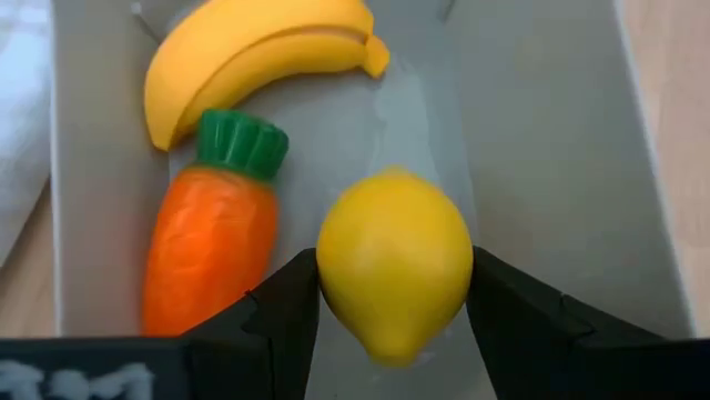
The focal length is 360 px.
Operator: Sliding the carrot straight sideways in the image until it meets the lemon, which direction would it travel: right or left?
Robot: Right.
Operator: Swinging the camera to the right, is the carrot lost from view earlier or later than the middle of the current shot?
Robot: Earlier.
